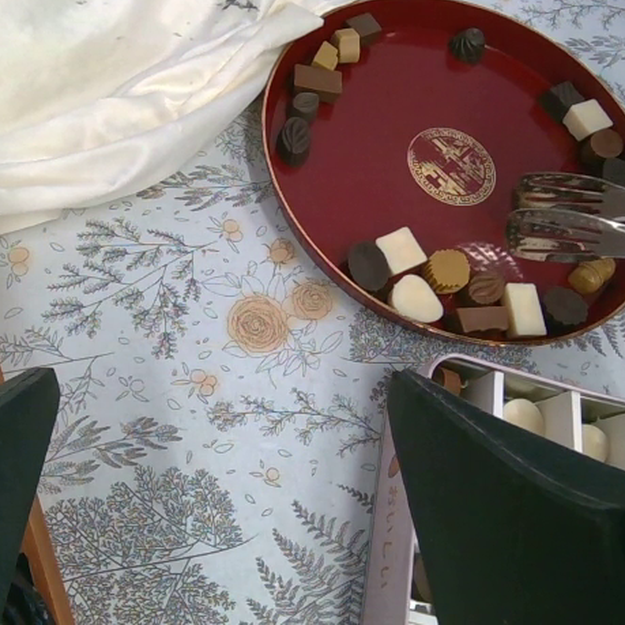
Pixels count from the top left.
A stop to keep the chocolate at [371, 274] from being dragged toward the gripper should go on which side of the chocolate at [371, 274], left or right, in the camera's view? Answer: left
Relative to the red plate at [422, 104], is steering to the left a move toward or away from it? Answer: away from
